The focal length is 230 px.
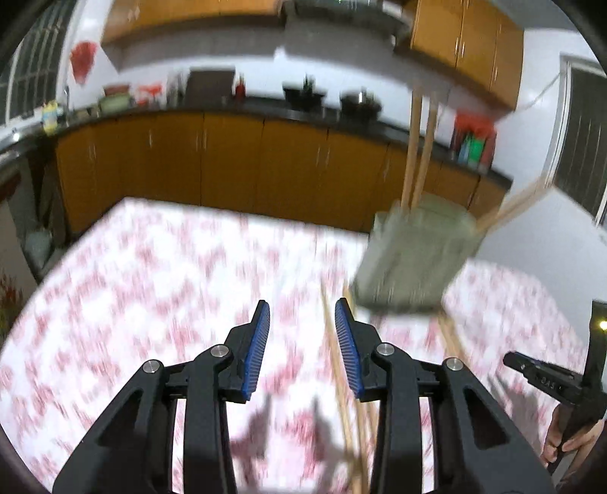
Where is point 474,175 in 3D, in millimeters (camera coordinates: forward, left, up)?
(1327, -1258, 524)

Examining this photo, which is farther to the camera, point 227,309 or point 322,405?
point 227,309

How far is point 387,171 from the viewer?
137.2 centimetres

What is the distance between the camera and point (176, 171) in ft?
4.513

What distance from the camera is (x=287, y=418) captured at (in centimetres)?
16.8

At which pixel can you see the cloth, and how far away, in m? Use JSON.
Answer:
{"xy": [152, 274], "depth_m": 0.266}

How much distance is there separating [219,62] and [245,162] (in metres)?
1.049

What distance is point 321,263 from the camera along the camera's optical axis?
36.2 centimetres

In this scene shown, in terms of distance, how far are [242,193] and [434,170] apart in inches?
51.39

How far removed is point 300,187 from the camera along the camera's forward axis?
1.457 metres

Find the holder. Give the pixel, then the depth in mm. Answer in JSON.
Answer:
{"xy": [414, 258], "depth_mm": 241}

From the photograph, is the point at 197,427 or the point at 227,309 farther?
the point at 227,309

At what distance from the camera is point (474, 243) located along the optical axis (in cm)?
22.6

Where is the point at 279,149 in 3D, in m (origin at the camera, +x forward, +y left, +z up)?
(1.315, 0.139, 0.578)

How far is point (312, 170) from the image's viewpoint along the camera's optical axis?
1392mm

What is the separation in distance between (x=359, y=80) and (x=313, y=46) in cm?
47.5

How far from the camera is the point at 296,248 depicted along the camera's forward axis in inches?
14.99

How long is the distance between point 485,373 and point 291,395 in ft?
0.912

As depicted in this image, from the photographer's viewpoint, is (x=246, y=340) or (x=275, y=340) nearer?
(x=246, y=340)
